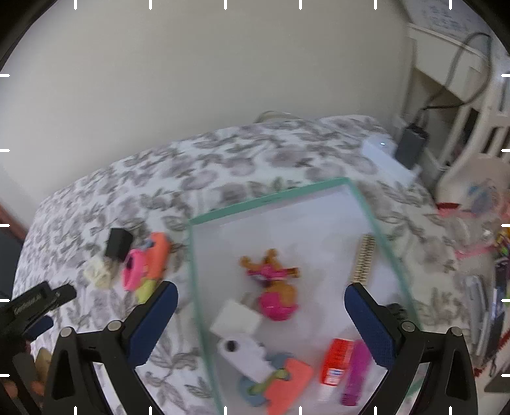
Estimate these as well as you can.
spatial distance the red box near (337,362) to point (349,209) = 19.7cm
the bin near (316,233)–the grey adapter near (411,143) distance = 20.8cm
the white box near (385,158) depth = 28.5cm
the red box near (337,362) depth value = 14.1cm
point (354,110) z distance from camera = 42.3cm
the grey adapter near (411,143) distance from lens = 22.6cm
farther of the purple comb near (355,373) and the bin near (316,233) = The bin
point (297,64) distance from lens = 34.6cm
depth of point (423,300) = 16.8cm
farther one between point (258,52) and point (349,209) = Point (258,52)
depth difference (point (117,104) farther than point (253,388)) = 22.5cm
